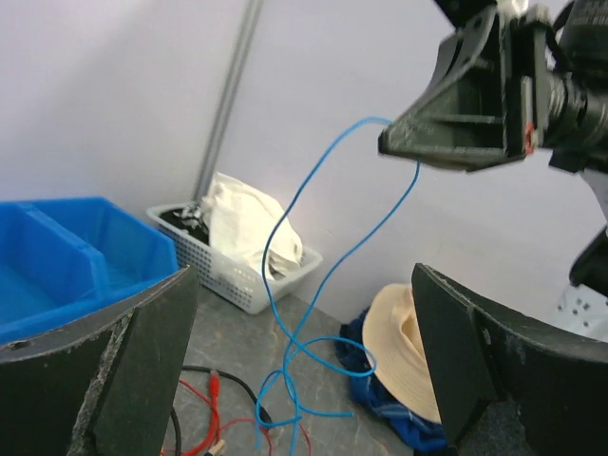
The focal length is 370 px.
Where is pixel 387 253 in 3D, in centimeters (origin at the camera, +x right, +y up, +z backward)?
(17.5, -5.4, -83.9)

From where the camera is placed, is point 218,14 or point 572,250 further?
point 218,14

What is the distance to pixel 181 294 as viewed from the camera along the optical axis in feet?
0.424

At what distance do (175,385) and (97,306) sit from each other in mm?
494

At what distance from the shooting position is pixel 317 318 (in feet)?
2.741

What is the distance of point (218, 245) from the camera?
0.756m

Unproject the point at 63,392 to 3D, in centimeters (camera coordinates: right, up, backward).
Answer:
(-4.5, -3.0, -6.8)

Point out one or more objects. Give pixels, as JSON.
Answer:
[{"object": "blue wire", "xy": [324, 283]}]

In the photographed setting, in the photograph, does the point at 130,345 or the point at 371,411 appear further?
the point at 371,411

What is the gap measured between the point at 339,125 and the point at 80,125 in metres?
0.514

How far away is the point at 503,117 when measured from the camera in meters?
0.236

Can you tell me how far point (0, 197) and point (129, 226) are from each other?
197mm

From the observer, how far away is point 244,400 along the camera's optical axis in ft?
1.764

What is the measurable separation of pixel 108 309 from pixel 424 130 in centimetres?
19.9

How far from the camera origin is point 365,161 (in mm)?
832

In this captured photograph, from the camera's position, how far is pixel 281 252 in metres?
0.820

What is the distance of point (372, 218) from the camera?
0.842 m

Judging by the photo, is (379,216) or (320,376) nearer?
(320,376)
